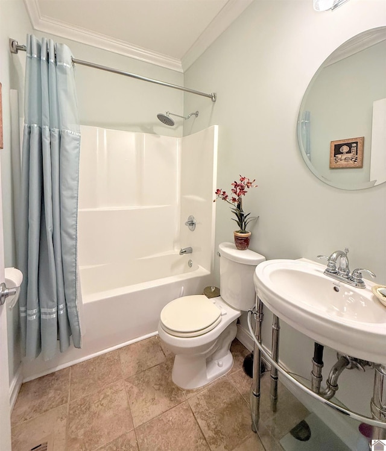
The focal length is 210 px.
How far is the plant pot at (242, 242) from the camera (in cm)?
139.5
